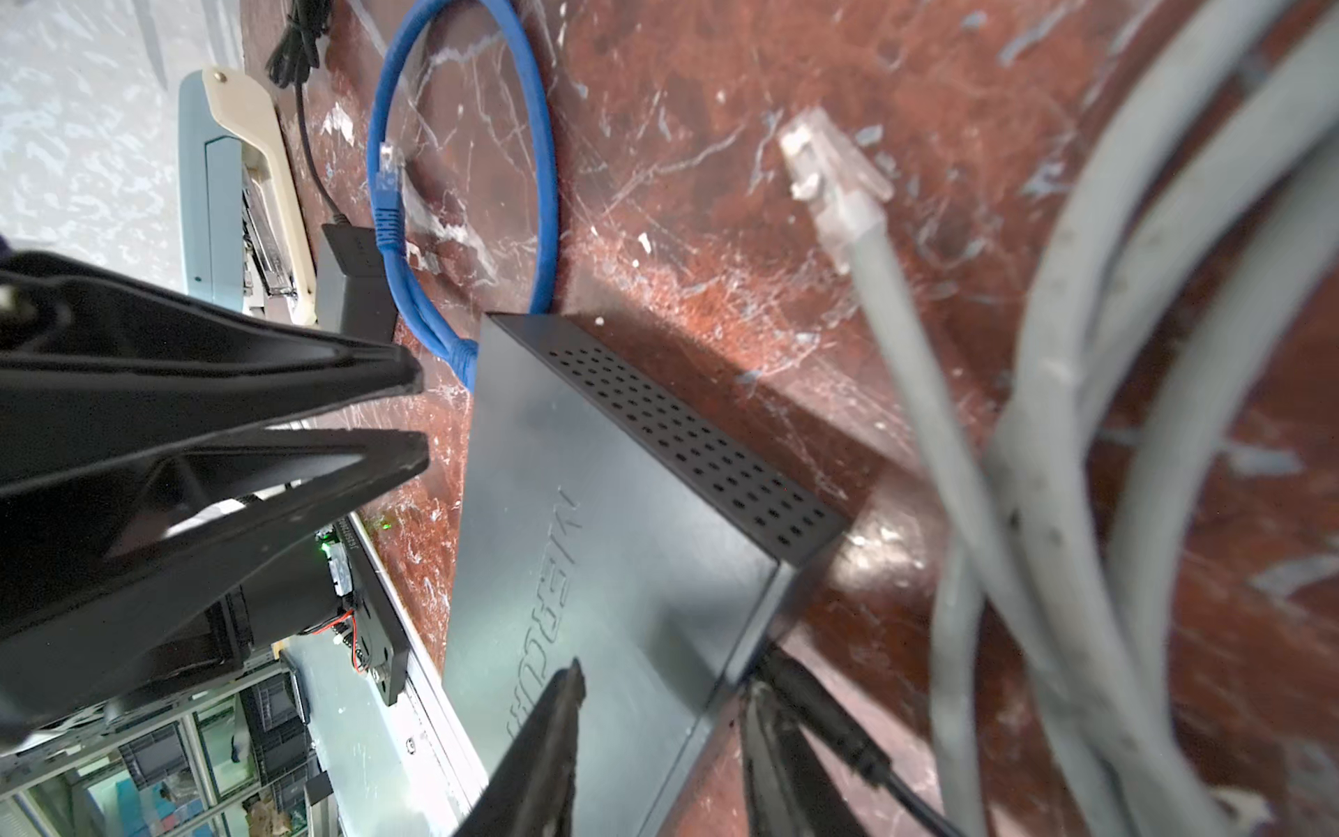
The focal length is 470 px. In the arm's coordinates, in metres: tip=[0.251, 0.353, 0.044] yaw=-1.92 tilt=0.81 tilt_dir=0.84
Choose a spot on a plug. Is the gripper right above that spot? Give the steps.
Plug: pixel (391, 186)
Where the gripper would land: (668, 674)
Offset right in the image ≈ -0.156 m
Offset up in the image ≈ 0.118 m
Image right, in the arm's axes = (cos(yaw), sin(yaw)) = (cos(-1.92), sin(-1.92)) = (-0.342, -0.940)
Image up, in the arm's axes = (-sin(yaw), cos(yaw)) = (0.940, -0.342)
Move = offset right · image right + offset up · image up = -0.156 · (-0.342, -0.940) + 0.118 · (0.940, -0.342) = (0.164, 0.106) m
Goal = tip + move = (0.251, 0.353) + (0.164, 0.106) = (0.415, 0.459) m
Distance to move = √(0.164² + 0.106²) = 0.195 m
Lined up (within 0.02 m)? 0.195 ≥ 0.02, so no
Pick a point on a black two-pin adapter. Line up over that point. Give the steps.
Black two-pin adapter: pixel (355, 291)
Where the gripper would land: (668, 674)
Offset right in the image ≈ -0.188 m
Offset up in the image ≈ 0.081 m
Image right, in the arm's axes = (cos(yaw), sin(yaw)) = (cos(-1.92), sin(-1.92)) = (-0.342, -0.940)
Image up, in the arm's axes = (-sin(yaw), cos(yaw)) = (0.940, -0.342)
Move = offset right · image right + offset up · image up = -0.188 · (-0.342, -0.940) + 0.081 · (0.940, -0.342) = (0.140, 0.149) m
Goal = tip + move = (0.251, 0.353) + (0.140, 0.149) = (0.391, 0.502) m
Distance to move = √(0.140² + 0.149²) = 0.204 m
Lined up to begin with (within 0.02 m)? 0.204 ≥ 0.02, so no
